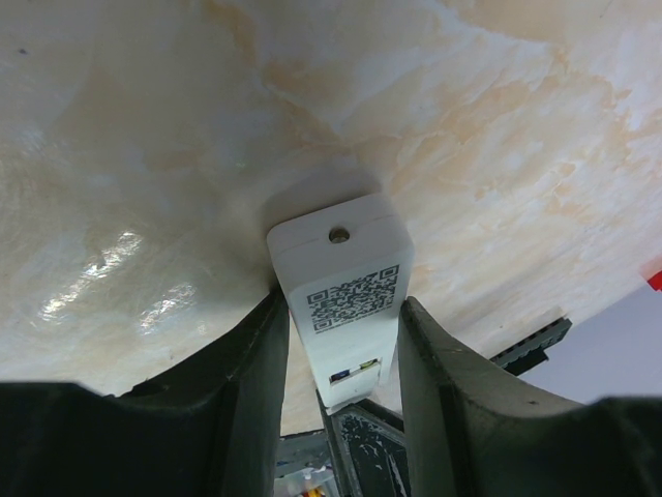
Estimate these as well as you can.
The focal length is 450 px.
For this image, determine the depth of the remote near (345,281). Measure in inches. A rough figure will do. ~4 in
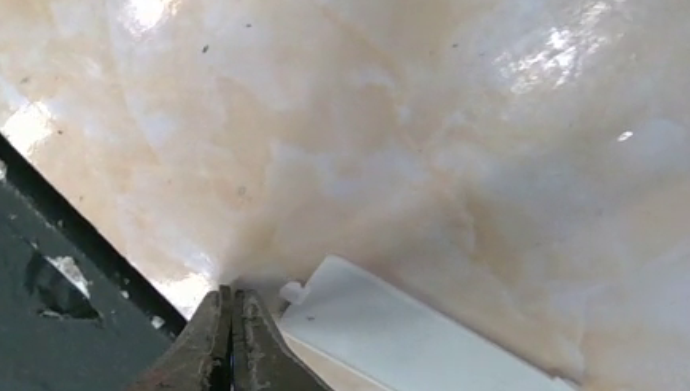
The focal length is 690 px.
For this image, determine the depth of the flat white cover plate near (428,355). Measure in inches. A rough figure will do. ~6 in
